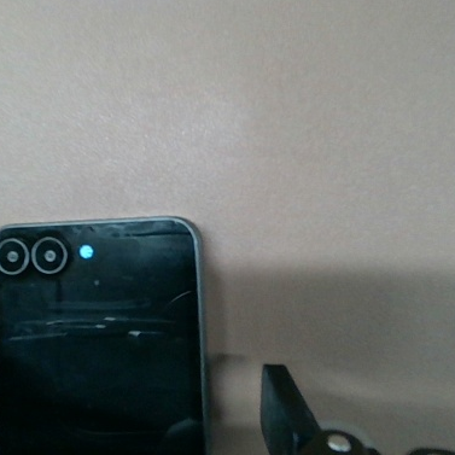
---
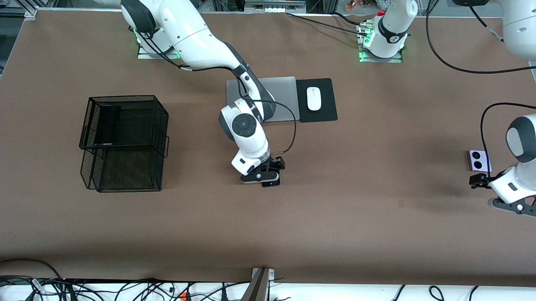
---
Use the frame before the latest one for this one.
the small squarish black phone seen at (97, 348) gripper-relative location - left: 0.4 in; up: 0.6 in; back: 0.4 in
